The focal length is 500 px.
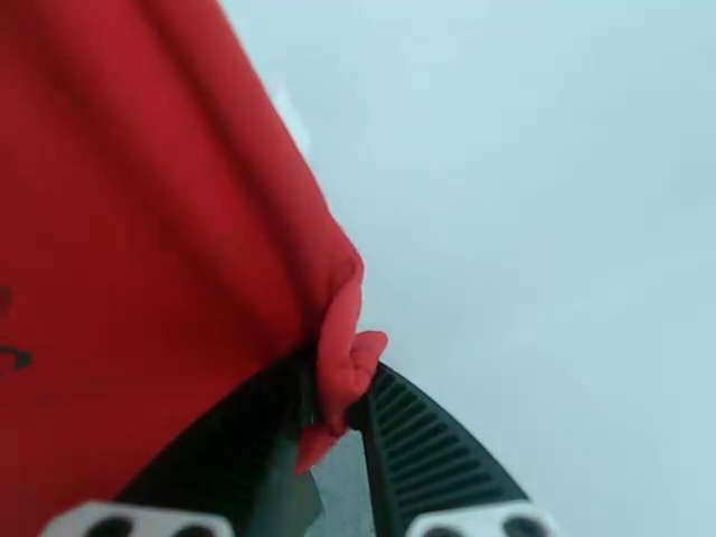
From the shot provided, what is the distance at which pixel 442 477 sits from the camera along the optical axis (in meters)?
0.087

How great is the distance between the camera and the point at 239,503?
80 mm

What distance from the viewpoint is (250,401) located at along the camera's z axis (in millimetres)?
107

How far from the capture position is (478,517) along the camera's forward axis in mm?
74
